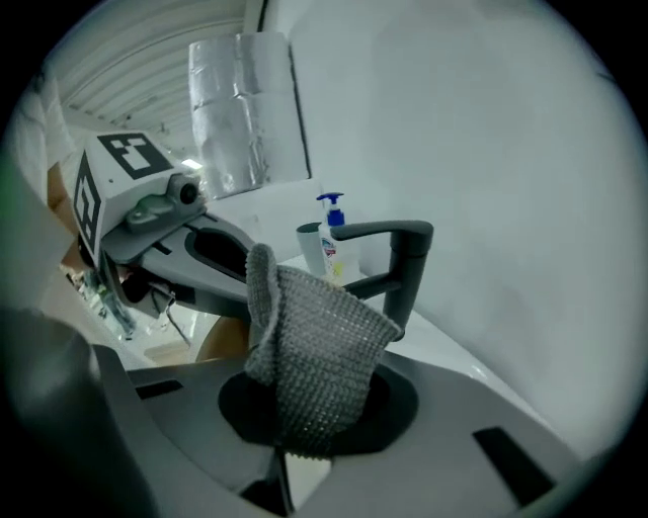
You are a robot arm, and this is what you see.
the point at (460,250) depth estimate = 17.5 centimetres
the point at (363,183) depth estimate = 31.6 centimetres
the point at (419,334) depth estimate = 21.1 centimetres
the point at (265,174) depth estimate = 46.8 centimetres
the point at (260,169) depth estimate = 45.5 centimetres
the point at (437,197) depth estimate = 18.4 centimetres
